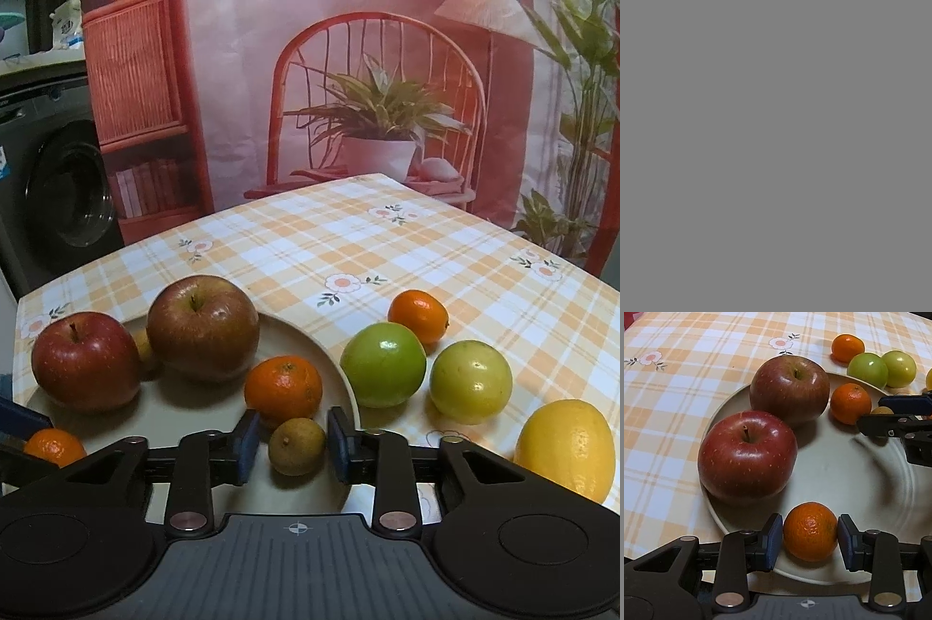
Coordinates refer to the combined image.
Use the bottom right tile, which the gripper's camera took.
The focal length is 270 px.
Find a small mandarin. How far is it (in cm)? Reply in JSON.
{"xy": [810, 532], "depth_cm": 14.4}
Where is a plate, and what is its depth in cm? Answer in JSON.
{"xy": [843, 472], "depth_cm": 22.3}
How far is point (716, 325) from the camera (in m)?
0.333
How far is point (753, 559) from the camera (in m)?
0.100
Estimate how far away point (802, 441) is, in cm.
23.3
